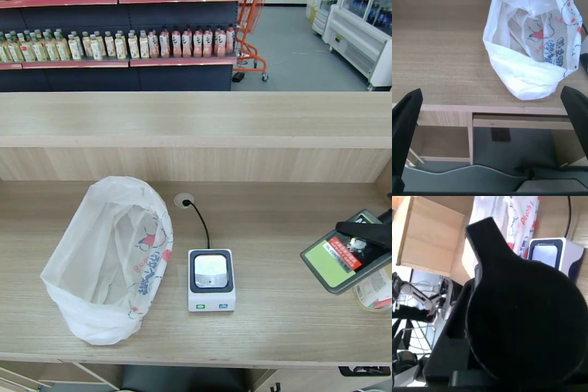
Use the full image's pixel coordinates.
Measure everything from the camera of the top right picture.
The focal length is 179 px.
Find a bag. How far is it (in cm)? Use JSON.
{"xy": [534, 49], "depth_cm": 49.8}
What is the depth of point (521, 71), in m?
0.373
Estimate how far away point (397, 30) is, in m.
0.536
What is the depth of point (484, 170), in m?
1.001
